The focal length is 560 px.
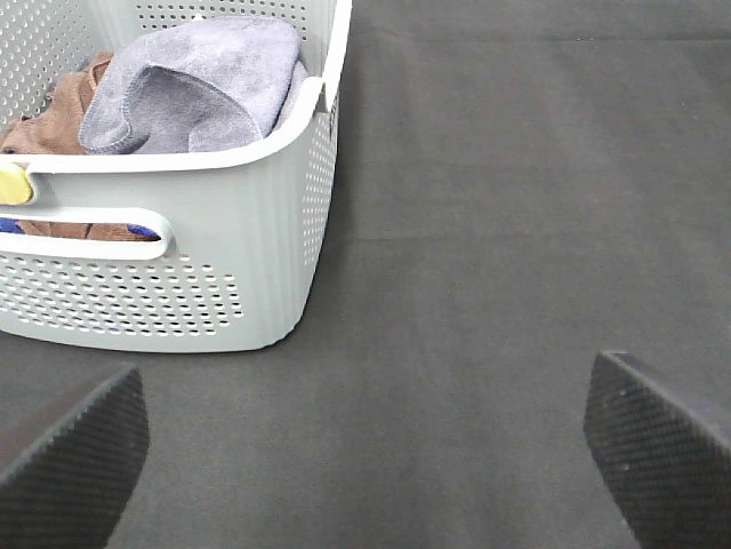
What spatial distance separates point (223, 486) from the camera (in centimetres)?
34.6

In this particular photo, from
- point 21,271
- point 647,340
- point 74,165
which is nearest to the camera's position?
point 74,165

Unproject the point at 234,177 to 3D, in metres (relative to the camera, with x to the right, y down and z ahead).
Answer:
(-0.059, -0.033, 0.258)

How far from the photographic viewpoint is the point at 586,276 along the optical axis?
17.92 inches

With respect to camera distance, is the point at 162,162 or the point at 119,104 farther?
the point at 119,104

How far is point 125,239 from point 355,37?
16.59 inches

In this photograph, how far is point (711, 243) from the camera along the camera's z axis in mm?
480

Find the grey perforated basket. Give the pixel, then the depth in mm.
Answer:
(230, 252), 304 mm

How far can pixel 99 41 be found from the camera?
568mm

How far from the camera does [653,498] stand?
9.9 cm

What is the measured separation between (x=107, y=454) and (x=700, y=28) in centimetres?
82.3

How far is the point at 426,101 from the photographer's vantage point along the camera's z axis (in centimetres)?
59.9

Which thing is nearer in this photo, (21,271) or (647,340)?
(21,271)

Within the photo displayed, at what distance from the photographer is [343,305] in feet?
1.420

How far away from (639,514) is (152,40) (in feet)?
1.714

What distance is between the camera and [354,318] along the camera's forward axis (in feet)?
1.397

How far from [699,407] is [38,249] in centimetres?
30.0

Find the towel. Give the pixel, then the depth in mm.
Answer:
(201, 87), 421 mm

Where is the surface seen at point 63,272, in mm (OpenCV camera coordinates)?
(-167, 13, 317)
